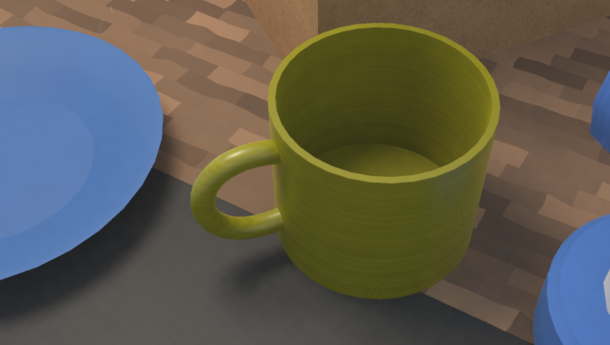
depth of the mug at [371, 129] ... 38.8 cm
the surface at [402, 62] distance from the surface at [90, 183] ... 15.6 cm
the surface at [402, 62] depth value ... 35.3 cm
